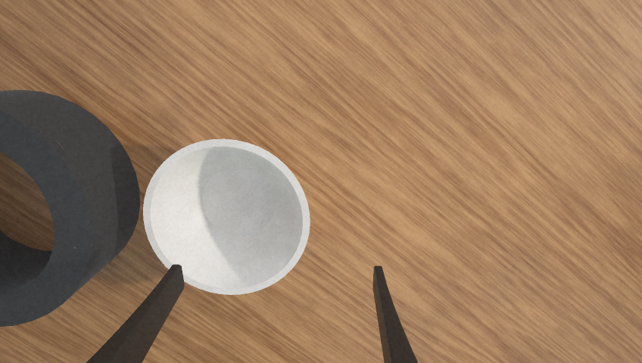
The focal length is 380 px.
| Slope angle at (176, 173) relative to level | 64 degrees |
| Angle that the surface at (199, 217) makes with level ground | 48 degrees |
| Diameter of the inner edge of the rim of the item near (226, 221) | 74 millimeters |
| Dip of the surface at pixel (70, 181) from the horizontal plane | 0 degrees |
